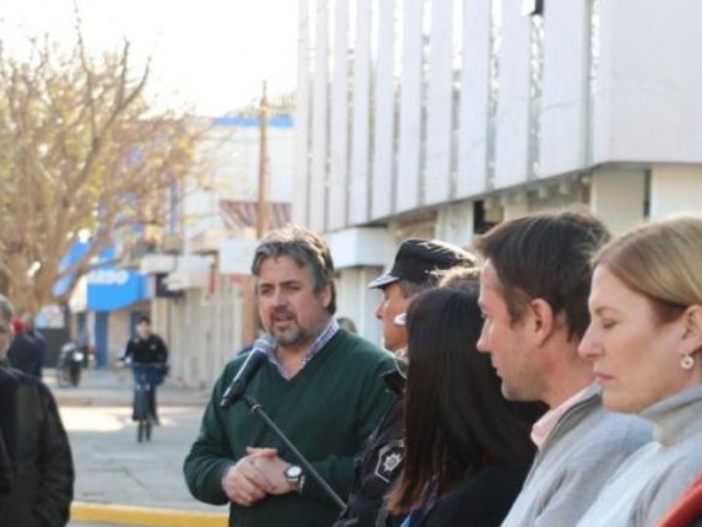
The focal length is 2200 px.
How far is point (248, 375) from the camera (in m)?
6.781
